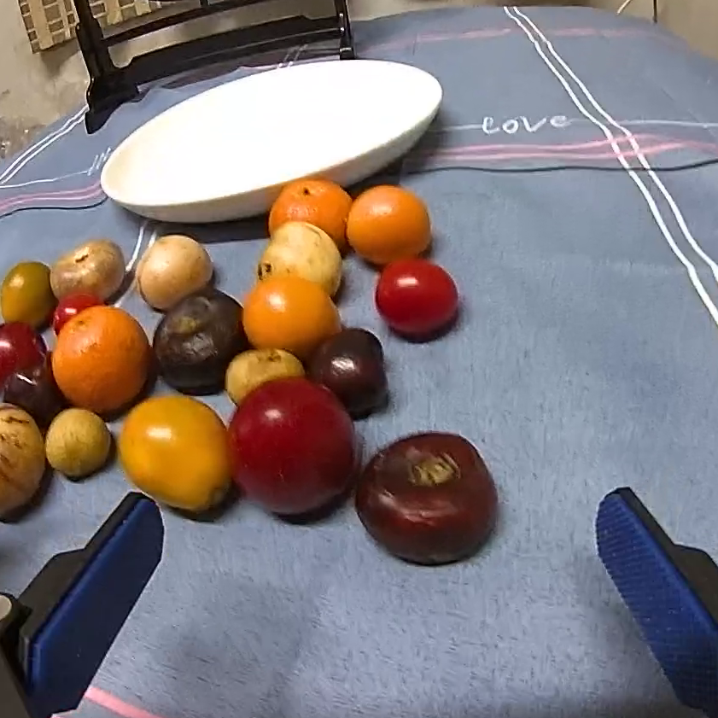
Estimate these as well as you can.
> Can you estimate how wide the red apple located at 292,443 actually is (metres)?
0.037
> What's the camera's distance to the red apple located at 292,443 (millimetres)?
143
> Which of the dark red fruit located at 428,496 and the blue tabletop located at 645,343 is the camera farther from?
blue tabletop
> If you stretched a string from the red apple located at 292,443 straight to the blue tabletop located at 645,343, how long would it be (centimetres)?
13.9
